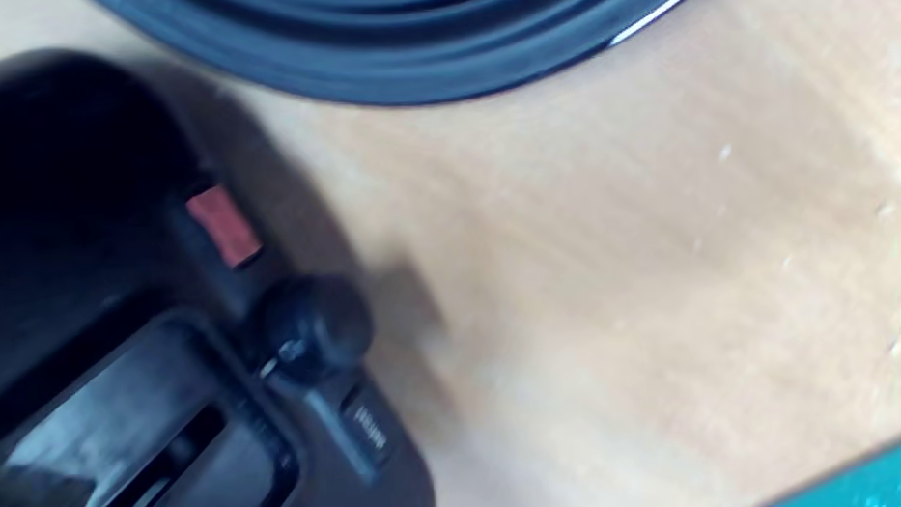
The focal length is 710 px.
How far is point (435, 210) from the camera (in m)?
0.287
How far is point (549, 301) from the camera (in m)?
0.292
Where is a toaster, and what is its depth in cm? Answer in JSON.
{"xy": [54, 238], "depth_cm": 20.1}
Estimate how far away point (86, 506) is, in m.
0.188
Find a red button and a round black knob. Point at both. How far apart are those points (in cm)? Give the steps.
Red button: pixel (222, 229), depth ≈ 24.3 cm
Round black knob: pixel (311, 327), depth ≈ 24.0 cm
Gap across the image ≈ 4.5 cm
Depth gap = 24.3 − 24.0 = 0.3 cm
Total distance = √(gap across the image² + depth gap²) = √(4.5² + 0.3²) = 4.5 cm
